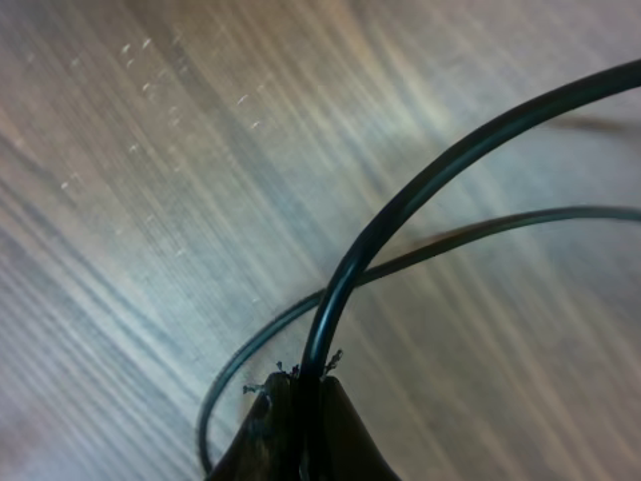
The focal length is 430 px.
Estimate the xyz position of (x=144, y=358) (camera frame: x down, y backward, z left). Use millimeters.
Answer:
(59, -214, 87)

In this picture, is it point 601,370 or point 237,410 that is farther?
point 237,410

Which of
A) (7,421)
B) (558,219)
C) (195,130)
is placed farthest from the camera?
(7,421)

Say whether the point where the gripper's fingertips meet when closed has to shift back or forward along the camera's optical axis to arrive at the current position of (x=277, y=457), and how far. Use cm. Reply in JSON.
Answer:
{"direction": "back", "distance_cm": 3.5}

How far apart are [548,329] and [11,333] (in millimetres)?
263

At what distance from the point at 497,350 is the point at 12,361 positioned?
0.244 m

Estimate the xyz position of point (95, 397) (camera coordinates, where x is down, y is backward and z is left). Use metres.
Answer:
(0.081, -0.221, 0.116)

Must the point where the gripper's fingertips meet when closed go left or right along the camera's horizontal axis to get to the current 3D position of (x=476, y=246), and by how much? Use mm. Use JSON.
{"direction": "right", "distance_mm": 67}

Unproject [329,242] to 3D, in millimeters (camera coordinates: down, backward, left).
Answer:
(1, -194, -4)

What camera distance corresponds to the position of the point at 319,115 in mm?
189

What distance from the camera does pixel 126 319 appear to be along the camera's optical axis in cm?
21.3

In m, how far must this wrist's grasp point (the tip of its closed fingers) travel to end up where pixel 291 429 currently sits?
0.027

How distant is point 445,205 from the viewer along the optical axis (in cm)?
18.4

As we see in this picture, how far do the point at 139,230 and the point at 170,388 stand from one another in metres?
0.079

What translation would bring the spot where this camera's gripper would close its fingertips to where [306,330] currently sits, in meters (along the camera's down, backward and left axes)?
(0.007, -0.104, 0.005)

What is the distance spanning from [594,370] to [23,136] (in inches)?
11.25

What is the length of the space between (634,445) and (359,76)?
19.3 centimetres

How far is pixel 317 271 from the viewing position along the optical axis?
196 mm

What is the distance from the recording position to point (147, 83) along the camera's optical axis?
0.200 metres

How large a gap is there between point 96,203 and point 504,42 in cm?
19.7

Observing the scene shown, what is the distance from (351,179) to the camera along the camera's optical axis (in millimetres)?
189

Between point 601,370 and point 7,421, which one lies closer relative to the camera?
point 601,370

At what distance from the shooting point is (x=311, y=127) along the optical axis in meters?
0.190

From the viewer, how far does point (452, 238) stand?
0.185 metres

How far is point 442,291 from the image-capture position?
0.615ft

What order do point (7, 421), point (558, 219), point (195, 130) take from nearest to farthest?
point (558, 219), point (195, 130), point (7, 421)
